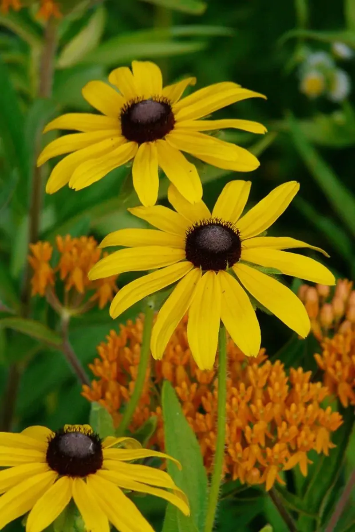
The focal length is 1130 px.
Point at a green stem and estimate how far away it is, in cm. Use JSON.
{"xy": [140, 369], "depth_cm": 34.1}
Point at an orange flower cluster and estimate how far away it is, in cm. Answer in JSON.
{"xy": [250, 403], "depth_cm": 35.2}
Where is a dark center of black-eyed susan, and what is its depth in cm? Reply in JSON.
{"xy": [213, 244], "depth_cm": 31.8}
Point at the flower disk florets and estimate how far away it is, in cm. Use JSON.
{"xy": [74, 452], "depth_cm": 30.4}
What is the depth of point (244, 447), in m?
0.349
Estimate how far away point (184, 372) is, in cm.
35.8
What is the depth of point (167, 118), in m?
0.355
